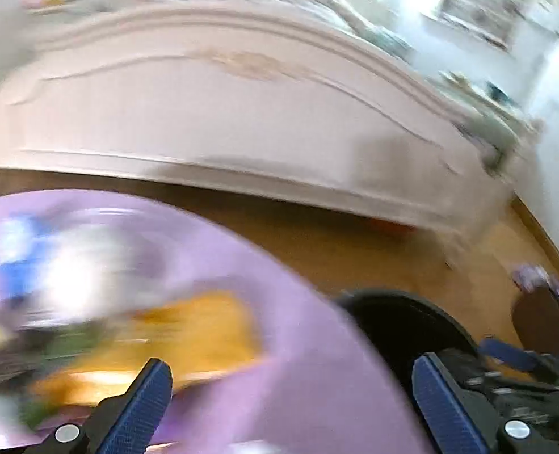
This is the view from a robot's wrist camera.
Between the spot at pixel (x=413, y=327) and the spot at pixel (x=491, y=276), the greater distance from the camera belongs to the spot at pixel (x=491, y=276).
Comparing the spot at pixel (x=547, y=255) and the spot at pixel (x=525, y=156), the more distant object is the spot at pixel (x=547, y=255).
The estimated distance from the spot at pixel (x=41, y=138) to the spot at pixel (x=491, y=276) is 184.7 cm.
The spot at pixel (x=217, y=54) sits 81.9 cm from the camera.
